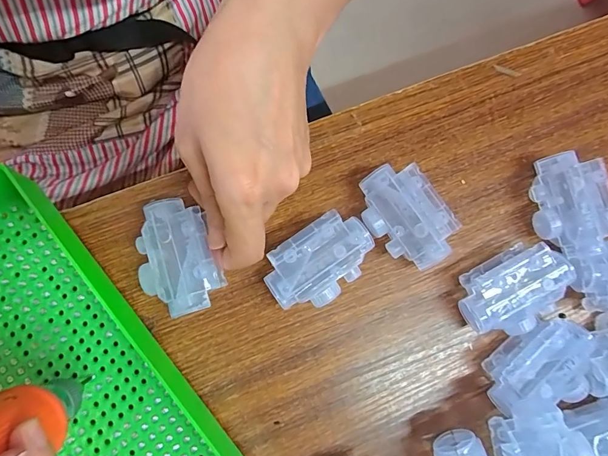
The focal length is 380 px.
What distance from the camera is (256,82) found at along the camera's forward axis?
17.9cm

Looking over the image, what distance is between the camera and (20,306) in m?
0.231

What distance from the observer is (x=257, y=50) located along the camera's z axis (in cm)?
17.9

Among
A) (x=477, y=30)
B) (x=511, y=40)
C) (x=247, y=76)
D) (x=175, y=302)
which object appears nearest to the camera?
(x=247, y=76)

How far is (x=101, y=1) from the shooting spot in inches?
11.12

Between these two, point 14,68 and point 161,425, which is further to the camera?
point 14,68

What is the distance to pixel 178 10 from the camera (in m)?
0.328

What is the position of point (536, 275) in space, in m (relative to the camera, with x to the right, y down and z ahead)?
(0.145, 0.030, 0.239)

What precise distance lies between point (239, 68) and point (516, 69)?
22.1cm

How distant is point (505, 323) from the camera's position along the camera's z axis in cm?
24.2

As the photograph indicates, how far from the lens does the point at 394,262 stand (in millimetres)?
260

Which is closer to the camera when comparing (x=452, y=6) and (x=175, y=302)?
(x=175, y=302)

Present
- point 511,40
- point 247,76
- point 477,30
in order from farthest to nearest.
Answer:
point 477,30 > point 511,40 > point 247,76

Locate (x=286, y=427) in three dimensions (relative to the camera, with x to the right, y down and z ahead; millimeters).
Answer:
(-11, 126, 241)

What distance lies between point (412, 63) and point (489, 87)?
1694mm

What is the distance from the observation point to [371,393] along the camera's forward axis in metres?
0.248

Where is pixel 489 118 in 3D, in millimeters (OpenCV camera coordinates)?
(136, -80, 280)

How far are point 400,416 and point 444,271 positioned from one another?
99 mm

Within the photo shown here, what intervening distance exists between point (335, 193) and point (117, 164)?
21.1cm

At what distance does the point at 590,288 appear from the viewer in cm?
24.7

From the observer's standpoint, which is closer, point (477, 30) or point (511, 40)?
point (511, 40)

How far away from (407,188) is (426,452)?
0.556ft

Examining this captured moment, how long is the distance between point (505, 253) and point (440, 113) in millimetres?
109
